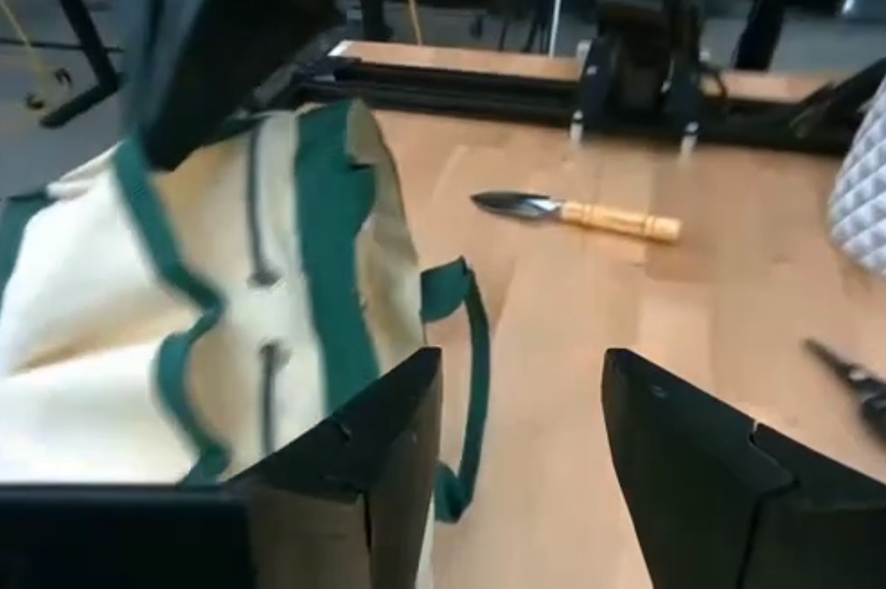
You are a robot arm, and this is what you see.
Question: Suppose something hits the green trim strip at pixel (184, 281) on the side next to the wooden handle. Does the green trim strip move left or right in the image?
Answer: left

Question: A robot reported the green trim strip as the more distant object compared with the wooden handle. Was that report accurate?
Answer: no

Question: Would swinging the camera left bring the wooden handle closer to the middle of the image?
Answer: no

Question: Holding the green trim strip still, which way must the gripper be shifted, left or right as the camera sees it, to end up at the green trim strip?
Answer: left

Question: With fake shallow focus locked on the nearest part of the scene, which of the wooden handle or the green trim strip would look crisper?
Answer: the green trim strip

